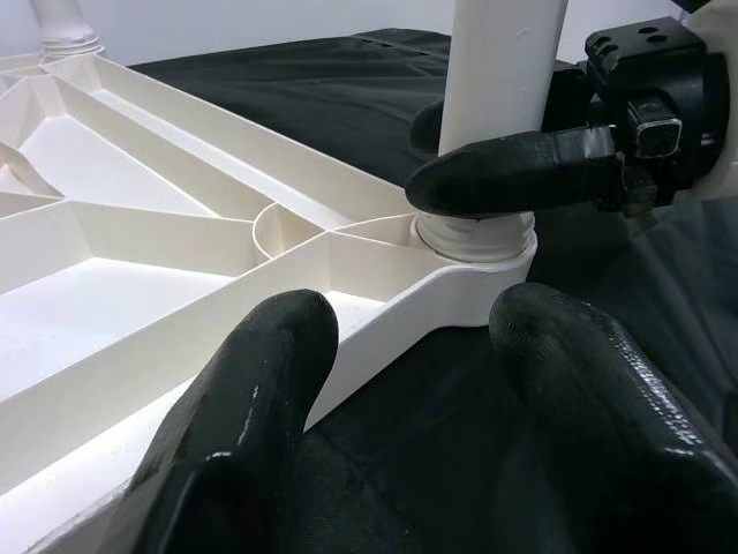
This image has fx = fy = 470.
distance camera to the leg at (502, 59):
0.15 m
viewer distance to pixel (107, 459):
0.15 m
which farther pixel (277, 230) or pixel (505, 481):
pixel (277, 230)
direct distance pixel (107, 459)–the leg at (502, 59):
0.18 m
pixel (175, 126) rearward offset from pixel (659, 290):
0.13 m
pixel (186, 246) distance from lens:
0.23 m
